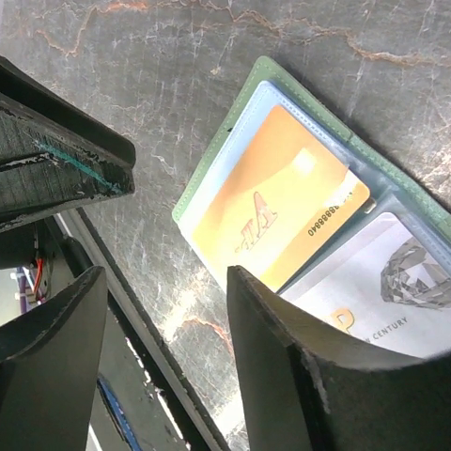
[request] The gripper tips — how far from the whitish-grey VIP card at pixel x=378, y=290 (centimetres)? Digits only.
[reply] 7.7
